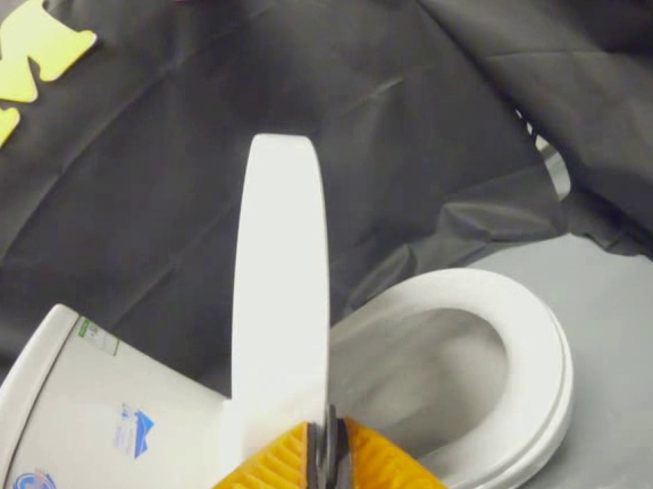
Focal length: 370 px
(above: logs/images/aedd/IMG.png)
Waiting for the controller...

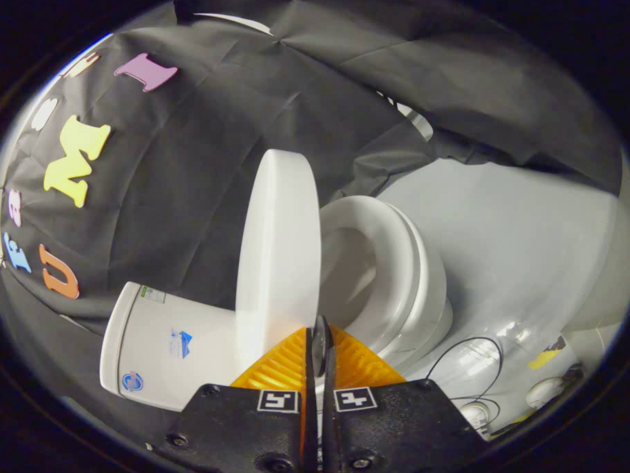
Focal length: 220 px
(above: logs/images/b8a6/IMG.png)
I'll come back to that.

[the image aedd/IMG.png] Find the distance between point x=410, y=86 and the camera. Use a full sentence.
Judging by eye, point x=410, y=86 is 908 mm from the camera.
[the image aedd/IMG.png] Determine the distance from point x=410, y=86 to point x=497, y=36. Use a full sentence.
The distance of point x=410, y=86 from point x=497, y=36 is about 340 mm.
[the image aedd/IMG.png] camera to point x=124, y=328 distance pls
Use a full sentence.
Looking through the camera, point x=124, y=328 is about 979 mm away.
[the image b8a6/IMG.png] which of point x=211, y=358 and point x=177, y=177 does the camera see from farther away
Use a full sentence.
Given point x=211, y=358 and point x=177, y=177, the farther one from the lens is point x=177, y=177.
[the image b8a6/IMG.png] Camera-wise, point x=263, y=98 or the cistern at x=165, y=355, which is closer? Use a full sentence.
Of the two, point x=263, y=98 and the cistern at x=165, y=355, the one nearest the camera is the cistern at x=165, y=355.
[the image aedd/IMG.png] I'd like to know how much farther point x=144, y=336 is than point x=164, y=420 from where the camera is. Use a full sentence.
The additional distance from the camera to point x=144, y=336, beyond point x=164, y=420, is 605 mm.
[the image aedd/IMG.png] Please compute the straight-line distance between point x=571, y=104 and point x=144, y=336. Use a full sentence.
distance from point x=571, y=104 to point x=144, y=336 is roughly 1351 mm
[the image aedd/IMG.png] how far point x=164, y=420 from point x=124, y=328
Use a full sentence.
In the real scene, point x=164, y=420 and point x=124, y=328 are separated by 692 mm, point to point.
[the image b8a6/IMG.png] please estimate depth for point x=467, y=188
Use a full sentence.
The camera sees point x=467, y=188 at a depth of 660 mm.
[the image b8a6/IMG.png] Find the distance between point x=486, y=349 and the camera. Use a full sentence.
Point x=486, y=349 sits 341 mm from the camera.
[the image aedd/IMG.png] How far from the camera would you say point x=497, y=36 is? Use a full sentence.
The distance from the camera to point x=497, y=36 is 596 mm.
